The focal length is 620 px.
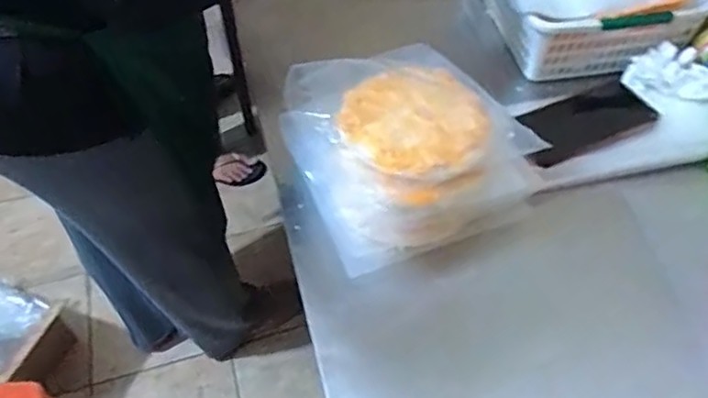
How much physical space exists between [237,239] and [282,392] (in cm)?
43.2

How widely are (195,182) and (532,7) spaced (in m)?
0.598

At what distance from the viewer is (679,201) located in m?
0.659

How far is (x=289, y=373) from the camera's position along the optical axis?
1.294 metres

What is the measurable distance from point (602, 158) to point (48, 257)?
1.355m

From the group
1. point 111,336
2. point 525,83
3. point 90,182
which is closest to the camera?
point 525,83

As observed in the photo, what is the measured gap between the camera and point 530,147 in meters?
0.599

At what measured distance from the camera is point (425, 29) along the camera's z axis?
34.47 inches

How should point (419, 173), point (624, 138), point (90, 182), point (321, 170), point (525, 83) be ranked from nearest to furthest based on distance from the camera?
point (419, 173) → point (321, 170) → point (624, 138) → point (525, 83) → point (90, 182)

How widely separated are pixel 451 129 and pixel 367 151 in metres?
0.082

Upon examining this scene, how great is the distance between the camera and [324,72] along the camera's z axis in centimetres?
61.0

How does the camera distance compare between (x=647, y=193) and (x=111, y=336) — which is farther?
(x=111, y=336)

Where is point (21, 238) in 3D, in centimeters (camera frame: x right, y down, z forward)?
(-84.6, 10.2, 156.6)

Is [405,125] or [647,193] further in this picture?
[647,193]

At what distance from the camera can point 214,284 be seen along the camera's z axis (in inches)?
45.37

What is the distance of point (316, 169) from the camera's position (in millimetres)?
632

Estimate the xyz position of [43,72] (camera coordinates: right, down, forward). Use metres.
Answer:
(-0.344, -0.140, 0.682)

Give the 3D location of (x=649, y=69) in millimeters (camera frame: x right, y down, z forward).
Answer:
(355, -156, 738)

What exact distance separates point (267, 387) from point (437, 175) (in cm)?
87.6

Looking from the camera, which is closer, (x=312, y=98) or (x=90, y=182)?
(x=312, y=98)

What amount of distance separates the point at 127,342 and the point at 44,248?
0.372 m

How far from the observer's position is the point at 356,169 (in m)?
0.579

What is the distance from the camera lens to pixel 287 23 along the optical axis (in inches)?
37.00
